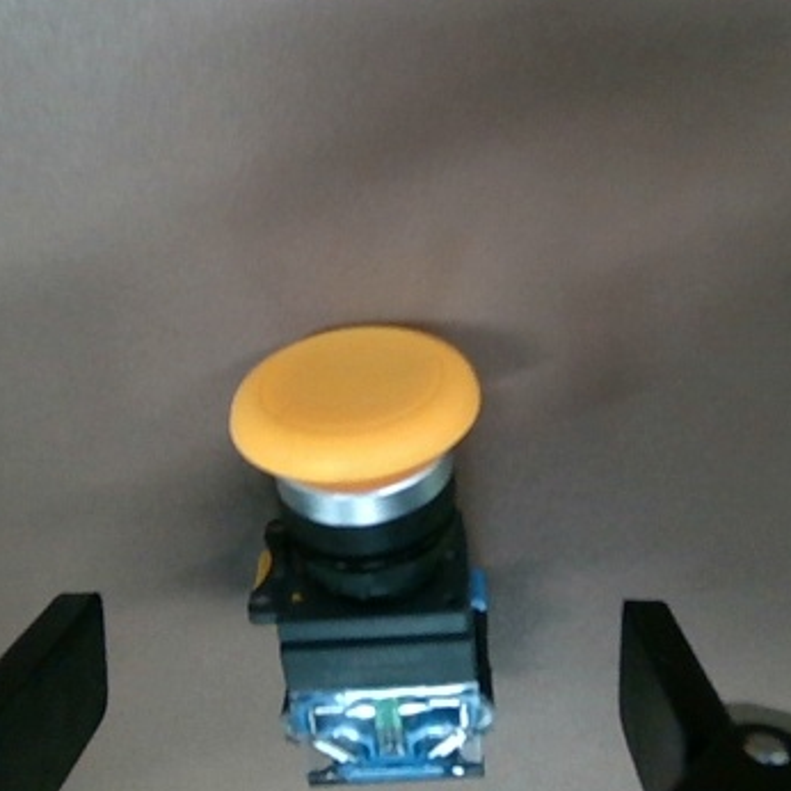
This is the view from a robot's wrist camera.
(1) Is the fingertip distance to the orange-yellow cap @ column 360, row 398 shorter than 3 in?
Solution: Yes
